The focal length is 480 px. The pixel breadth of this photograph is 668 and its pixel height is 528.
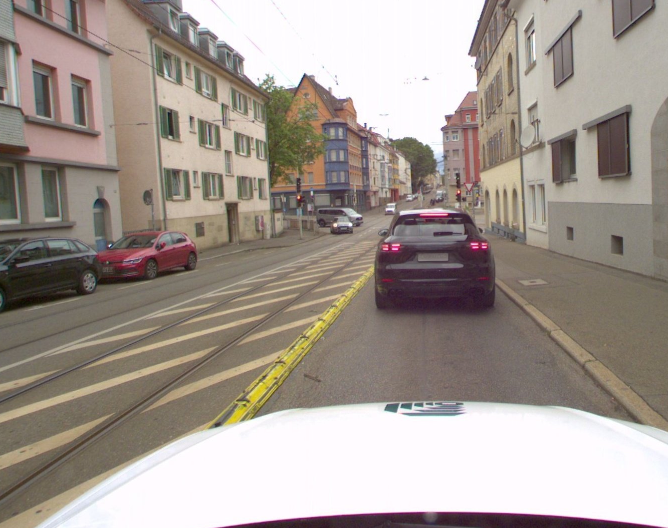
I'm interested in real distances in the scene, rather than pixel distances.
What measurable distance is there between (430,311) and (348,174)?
70.7 metres

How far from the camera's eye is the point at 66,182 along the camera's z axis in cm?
1823

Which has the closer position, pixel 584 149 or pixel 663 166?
pixel 663 166

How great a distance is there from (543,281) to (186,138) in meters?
22.0

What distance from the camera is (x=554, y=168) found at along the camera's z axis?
1401 centimetres

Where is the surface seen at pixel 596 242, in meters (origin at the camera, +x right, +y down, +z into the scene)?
(6.48, -0.48, 10.99)

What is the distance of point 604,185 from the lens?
10.2m

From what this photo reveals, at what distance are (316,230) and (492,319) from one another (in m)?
39.8

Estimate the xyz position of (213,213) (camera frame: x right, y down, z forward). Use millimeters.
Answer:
(-6677, -2976, 29462)

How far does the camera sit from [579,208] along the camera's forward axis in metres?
12.1

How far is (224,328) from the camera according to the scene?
7.43 m

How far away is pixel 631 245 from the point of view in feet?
29.5

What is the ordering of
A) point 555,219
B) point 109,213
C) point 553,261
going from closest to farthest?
point 553,261 → point 555,219 → point 109,213

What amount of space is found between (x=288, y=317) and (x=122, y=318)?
117 inches

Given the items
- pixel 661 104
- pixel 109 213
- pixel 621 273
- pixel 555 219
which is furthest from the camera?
pixel 109 213

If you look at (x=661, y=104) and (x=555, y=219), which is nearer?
(x=661, y=104)

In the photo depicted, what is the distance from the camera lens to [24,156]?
16242mm

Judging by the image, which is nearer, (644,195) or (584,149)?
(644,195)

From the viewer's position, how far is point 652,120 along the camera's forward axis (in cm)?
774

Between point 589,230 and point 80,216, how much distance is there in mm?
17009

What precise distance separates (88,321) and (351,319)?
4.60 meters

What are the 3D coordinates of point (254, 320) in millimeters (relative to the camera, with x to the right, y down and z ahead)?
(-1166, 835, 8025)

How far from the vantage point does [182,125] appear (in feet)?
85.7
